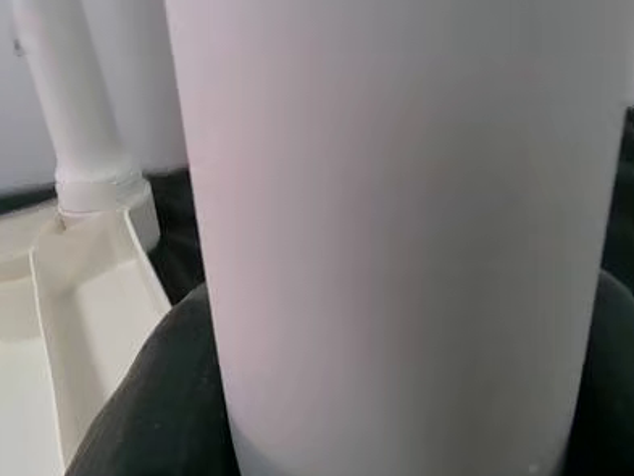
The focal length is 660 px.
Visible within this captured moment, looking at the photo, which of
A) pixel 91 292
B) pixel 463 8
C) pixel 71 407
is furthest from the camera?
pixel 91 292

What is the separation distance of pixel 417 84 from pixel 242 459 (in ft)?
0.13

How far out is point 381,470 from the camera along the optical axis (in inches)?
2.18

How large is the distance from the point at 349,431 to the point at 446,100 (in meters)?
0.03

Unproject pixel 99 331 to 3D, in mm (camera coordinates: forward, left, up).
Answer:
(329, 108, -47)

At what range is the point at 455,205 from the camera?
0.05 m

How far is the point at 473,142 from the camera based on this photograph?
5.0 cm

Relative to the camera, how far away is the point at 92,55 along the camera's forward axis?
14.19 inches

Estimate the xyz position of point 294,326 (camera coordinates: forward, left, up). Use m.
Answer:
(0.054, 0.002, -0.007)

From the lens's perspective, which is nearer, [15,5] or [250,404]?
[250,404]

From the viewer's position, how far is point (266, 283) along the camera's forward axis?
0.05 metres

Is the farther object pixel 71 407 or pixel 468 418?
pixel 71 407

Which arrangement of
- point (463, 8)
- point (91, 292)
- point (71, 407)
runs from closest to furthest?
point (463, 8) < point (71, 407) < point (91, 292)

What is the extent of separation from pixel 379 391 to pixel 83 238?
1.196 feet

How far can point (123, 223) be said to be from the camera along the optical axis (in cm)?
38.6

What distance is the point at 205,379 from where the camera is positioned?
65mm

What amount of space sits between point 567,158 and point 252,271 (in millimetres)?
27

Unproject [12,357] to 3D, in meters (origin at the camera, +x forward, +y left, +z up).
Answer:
(0.322, 0.149, -0.058)

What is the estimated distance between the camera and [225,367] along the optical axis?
6.2 centimetres

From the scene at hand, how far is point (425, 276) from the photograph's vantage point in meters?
0.05

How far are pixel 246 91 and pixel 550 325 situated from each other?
0.104ft

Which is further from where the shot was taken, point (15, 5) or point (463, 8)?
point (15, 5)
